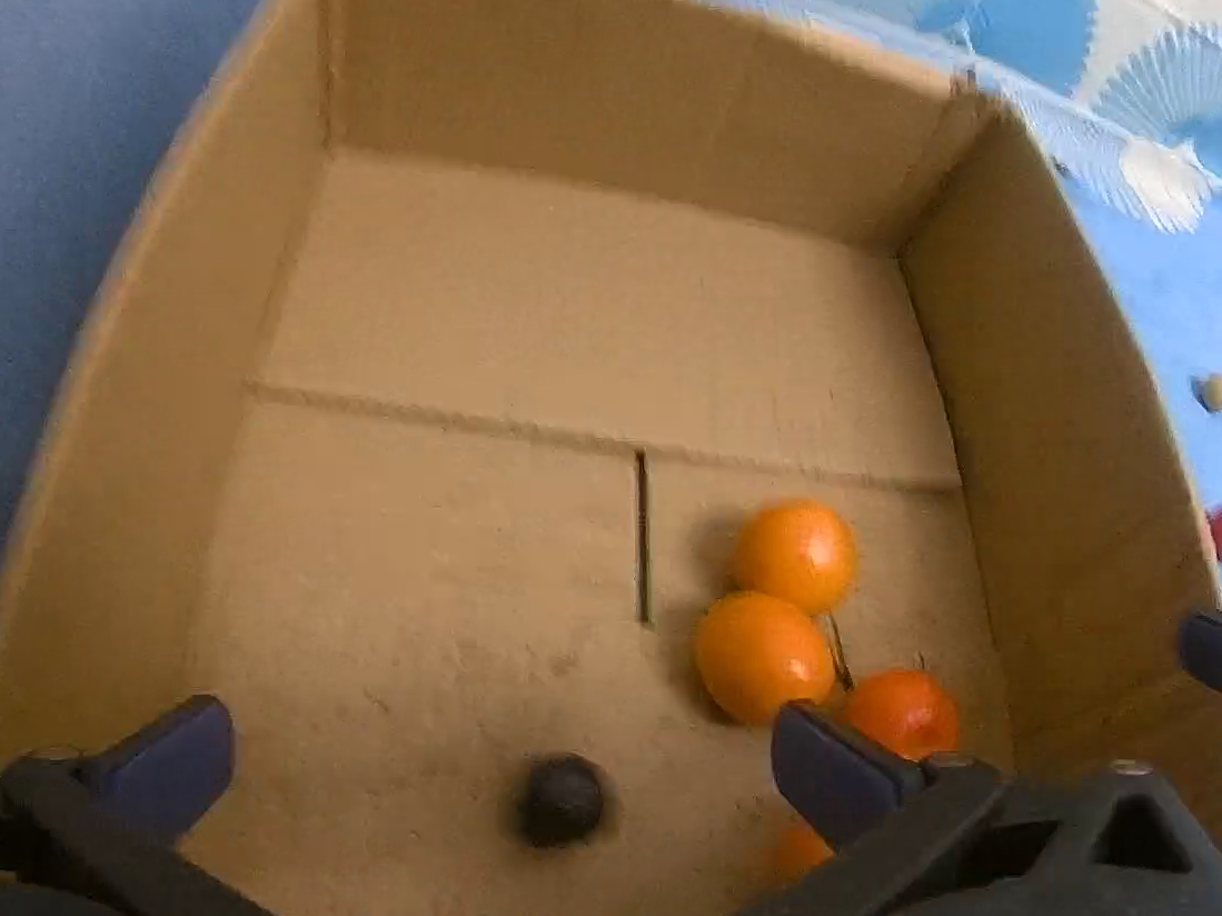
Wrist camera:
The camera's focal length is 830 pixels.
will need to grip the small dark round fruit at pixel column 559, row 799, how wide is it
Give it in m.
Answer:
0.027m
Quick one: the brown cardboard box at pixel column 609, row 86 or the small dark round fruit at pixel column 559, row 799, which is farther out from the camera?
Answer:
The brown cardboard box
